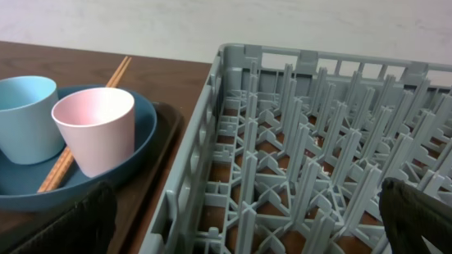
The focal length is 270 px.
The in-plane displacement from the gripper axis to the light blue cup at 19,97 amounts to 25.8 centimetres left and 4.7 centimetres down.
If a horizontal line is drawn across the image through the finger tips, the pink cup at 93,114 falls above it.
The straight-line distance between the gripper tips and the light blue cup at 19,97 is 33.3 centimetres.
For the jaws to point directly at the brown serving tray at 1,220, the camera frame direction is down.
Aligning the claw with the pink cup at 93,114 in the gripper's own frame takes 17.1 centimetres left and 6.4 centimetres down.
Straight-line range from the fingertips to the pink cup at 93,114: 27.0 centimetres.
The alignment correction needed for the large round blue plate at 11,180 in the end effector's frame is 25.1 centimetres left and 12.2 centimetres down.
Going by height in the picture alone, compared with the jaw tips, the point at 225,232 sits lower.
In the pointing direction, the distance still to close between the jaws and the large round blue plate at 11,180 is 15.3 centimetres.
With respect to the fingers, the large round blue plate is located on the left.
